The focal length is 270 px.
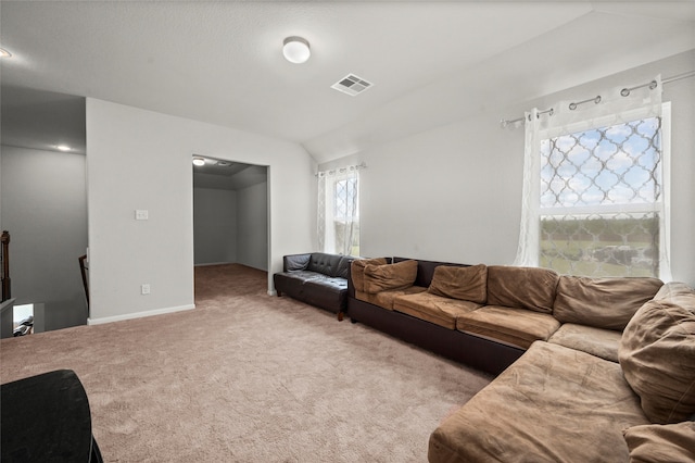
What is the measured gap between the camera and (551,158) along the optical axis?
2664 mm

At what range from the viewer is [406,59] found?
257cm

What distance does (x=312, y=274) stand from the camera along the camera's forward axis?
15.4 feet

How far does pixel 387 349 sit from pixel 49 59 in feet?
13.8

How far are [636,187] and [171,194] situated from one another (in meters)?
5.13

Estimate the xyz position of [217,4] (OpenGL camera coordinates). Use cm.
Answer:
(-93, 162, -197)

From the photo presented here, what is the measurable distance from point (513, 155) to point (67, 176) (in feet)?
24.9

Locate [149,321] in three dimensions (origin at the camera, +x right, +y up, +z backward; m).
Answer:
(-2.52, -1.14, -3.50)

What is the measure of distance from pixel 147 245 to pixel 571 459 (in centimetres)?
450

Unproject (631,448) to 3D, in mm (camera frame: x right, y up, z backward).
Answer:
(872, -665, -845)

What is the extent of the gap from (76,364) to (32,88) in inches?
121

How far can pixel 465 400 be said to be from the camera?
1889 mm

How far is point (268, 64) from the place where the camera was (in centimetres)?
268

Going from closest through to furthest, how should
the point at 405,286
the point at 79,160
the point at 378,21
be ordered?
the point at 378,21
the point at 405,286
the point at 79,160

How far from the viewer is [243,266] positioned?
8516 millimetres

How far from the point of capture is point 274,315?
3721 millimetres

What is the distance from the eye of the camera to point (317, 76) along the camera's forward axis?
9.48ft

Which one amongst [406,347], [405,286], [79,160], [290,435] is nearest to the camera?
[290,435]

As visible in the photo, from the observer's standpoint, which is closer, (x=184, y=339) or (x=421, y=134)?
(x=184, y=339)

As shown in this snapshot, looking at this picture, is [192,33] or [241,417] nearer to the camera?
[241,417]

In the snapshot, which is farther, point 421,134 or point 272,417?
point 421,134

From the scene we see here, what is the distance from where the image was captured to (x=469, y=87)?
2.91 meters

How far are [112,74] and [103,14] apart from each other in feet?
3.26
